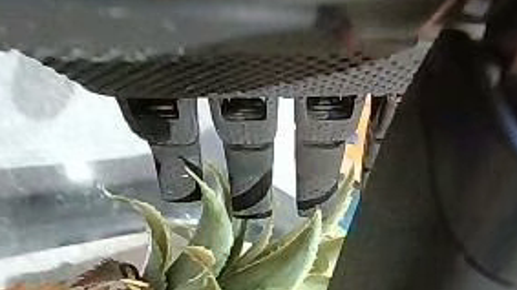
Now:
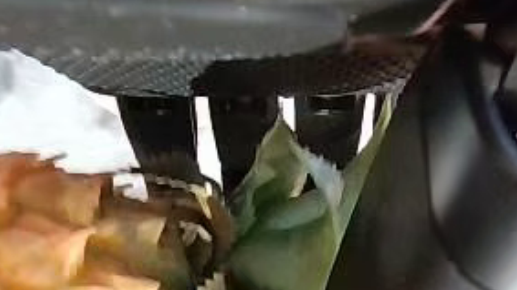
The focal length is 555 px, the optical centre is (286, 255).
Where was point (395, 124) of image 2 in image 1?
on the gripper
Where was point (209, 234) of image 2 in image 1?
moved
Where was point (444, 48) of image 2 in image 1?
on the gripper
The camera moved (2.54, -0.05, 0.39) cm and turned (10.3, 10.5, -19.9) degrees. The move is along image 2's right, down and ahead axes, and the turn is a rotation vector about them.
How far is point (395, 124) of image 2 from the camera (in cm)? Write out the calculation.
Match in image 1: it moves with the camera, so can't triangulate
Depth ≈ 5.9 cm
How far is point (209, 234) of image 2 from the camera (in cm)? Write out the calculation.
Match in image 1: it moved, so can't triangulate
Depth ≈ 10.5 cm
